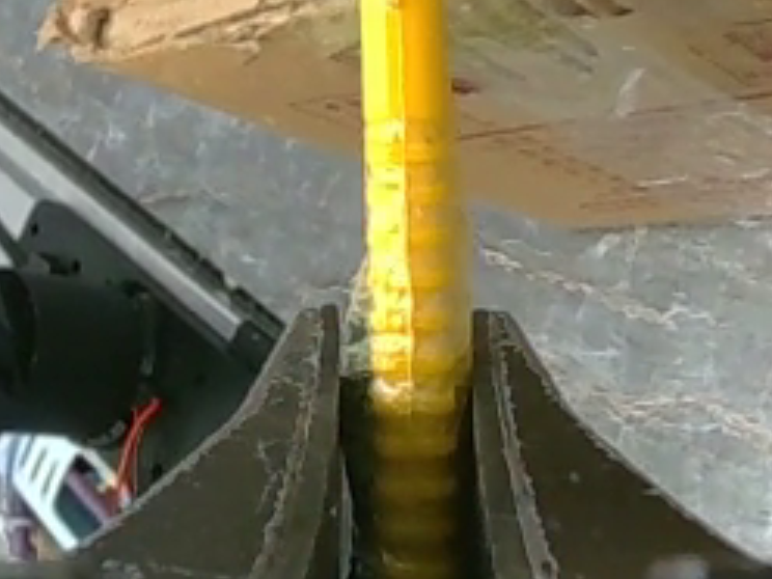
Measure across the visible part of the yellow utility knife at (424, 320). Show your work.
Actual size ≈ 1.0 cm
Endpoints: (365, 321), (471, 320)
Size in pixels = √((471 - 365)² + (321 - 320)²) = 106 px
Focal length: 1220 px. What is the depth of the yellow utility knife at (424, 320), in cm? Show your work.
Depth = focal length · actual size / size in pixels = 1220 · 1.0 / 106 = 11.5 cm
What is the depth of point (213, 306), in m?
0.48
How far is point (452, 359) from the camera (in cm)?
11.4
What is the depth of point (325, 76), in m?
0.24
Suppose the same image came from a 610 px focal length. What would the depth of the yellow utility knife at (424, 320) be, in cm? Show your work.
Depth = focal length · actual size / size in pixels = 610 · 1.0 / 106 = 5.8 cm
